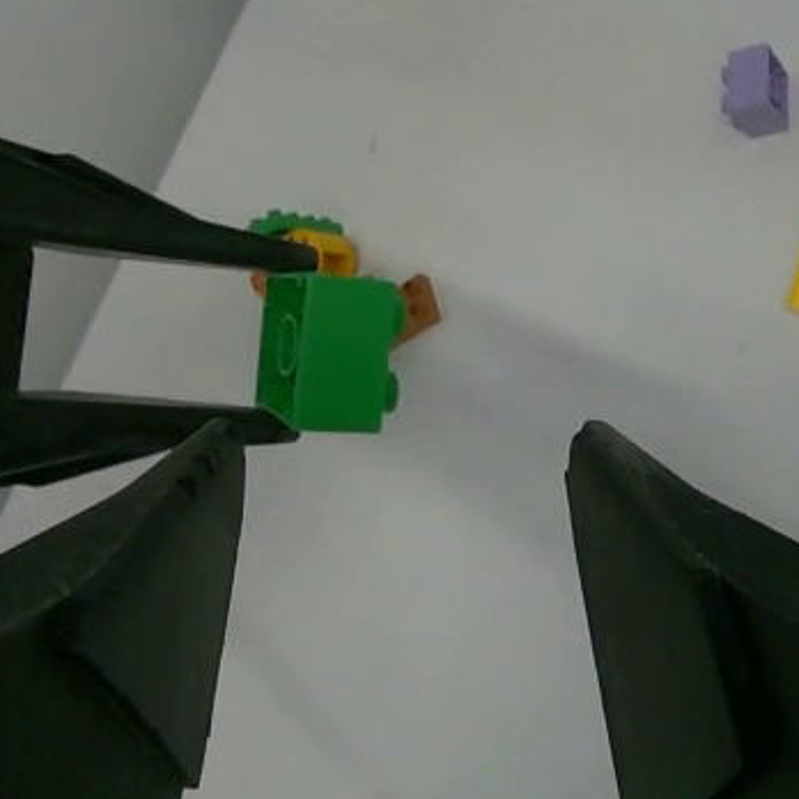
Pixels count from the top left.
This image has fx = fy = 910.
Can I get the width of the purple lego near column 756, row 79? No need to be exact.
3 centimeters
